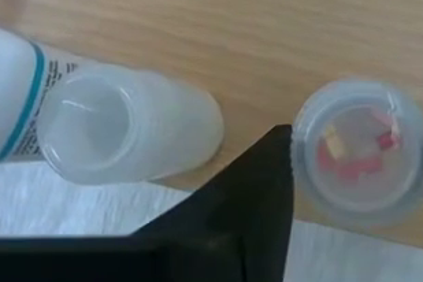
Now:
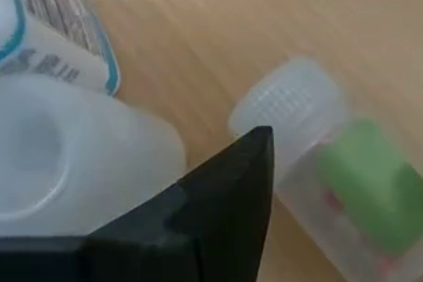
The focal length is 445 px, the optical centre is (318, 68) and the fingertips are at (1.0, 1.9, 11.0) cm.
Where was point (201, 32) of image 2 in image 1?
[159, 13]
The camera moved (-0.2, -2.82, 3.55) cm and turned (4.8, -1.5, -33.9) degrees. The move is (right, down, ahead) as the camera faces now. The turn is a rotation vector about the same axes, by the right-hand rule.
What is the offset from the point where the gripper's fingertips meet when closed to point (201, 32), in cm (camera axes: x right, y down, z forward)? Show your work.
Same point in image 1: (159, 13)
Lens distortion: small
Without the rotation = (159, 13) rotated by (-4.8, 1.5, 33.9) degrees = (219, -25)
Disparity in y = -25 - 32 = -57 px
Pixels from centre = -25 - 68 = -93 px
Depth = (focal length × move down - pixels from centre × move ahead) / disparity = (445 × (-2.82) - (-93) × 3.55) / (-57) = (-1254.9 - (-330.15)) / (-57) = -924.75 / (-57) = 16.2 cm
Right of the camera = (x - centre x) × depth / focal length = (201 - 318) × 16.2 / 445 = -4.3 cm
Down from the camera = (y - centre y) × depth / focal length = (32 - 68) × 16.2 / 445 = -1.3 cm
From the fingertips = (right, down, depth) - fingertips = (-4.3, -1.3, 16.2) - (1.0, 1.9, 11.0) = (-5.3, -3.2, 5.2) cm
Between the fingers? no
